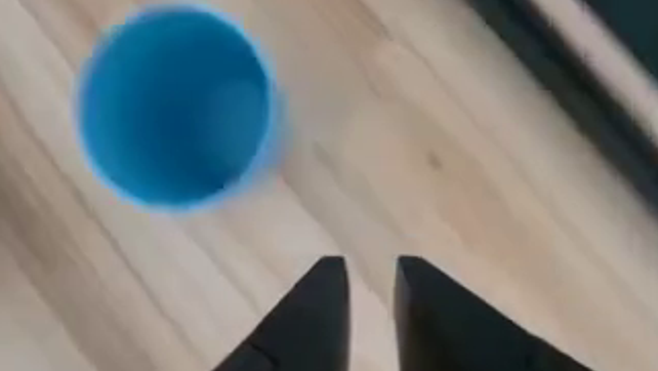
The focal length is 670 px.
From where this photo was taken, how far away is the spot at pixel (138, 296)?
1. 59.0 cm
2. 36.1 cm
2

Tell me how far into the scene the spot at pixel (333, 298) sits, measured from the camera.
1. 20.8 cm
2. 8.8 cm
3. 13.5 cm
2

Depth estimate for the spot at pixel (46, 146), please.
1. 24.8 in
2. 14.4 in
2

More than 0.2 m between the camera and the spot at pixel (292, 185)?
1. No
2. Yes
2

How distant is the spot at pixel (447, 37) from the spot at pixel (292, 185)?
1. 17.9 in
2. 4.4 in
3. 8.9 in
2

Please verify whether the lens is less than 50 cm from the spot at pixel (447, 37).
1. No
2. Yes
2

